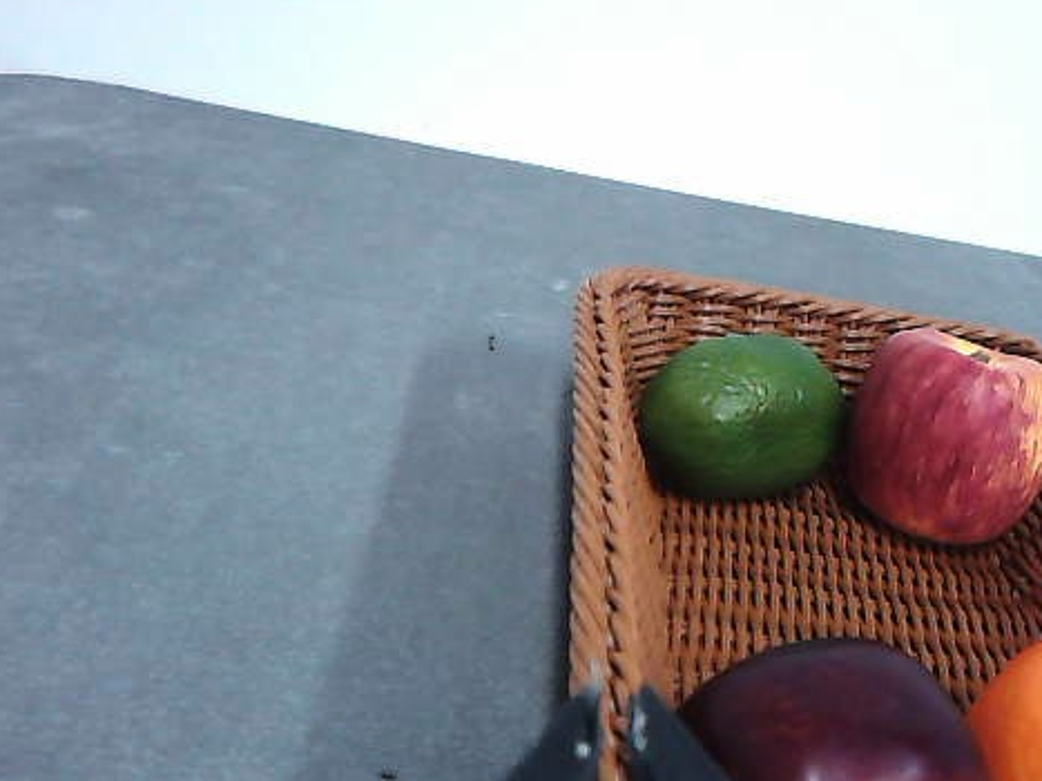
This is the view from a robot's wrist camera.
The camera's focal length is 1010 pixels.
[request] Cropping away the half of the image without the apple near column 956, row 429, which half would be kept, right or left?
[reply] right
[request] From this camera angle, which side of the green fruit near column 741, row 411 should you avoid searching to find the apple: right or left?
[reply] left
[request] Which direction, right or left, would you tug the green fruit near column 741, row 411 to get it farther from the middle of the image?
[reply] right
